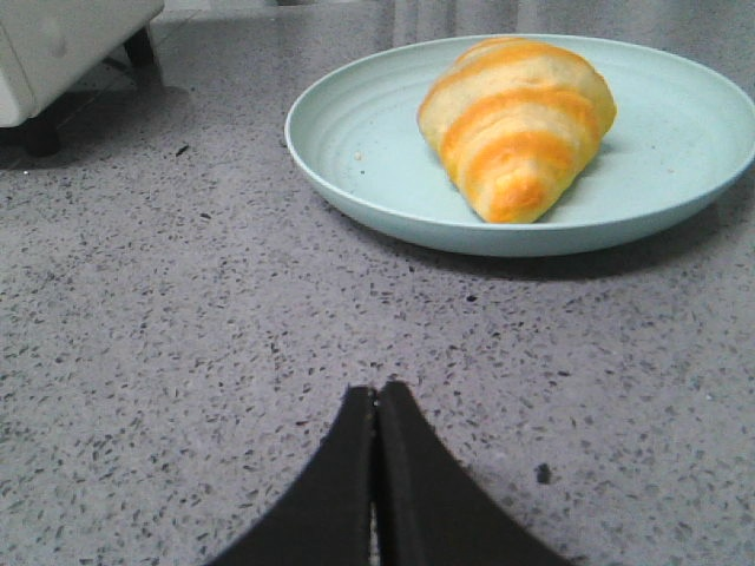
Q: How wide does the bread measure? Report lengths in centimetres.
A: Looks like 7.3 centimeters.
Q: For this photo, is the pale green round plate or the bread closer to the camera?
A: Closer: the bread
